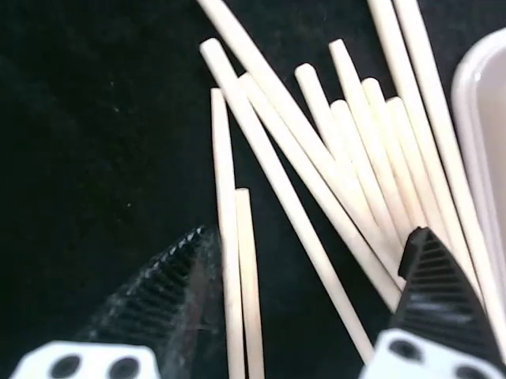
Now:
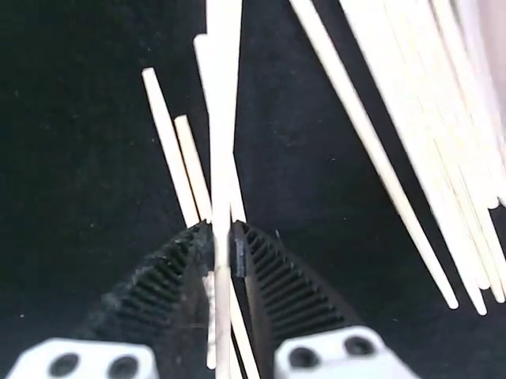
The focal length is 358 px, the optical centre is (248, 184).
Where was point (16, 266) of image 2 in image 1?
out of view
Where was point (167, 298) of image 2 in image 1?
on the gripper
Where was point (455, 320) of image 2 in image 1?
out of view
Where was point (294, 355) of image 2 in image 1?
on the gripper
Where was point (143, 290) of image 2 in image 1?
on the gripper
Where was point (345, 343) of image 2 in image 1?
on the gripper
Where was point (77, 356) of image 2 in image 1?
on the gripper
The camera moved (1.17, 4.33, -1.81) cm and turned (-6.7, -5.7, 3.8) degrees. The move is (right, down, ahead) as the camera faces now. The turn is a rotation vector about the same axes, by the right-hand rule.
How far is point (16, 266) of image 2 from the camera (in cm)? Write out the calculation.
Match in image 1: out of view, so can't triangulate
Depth ~ 16.1 cm
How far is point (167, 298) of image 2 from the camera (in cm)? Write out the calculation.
Match in image 1: it moves with the camera, so can't triangulate
Depth ~ 9.4 cm
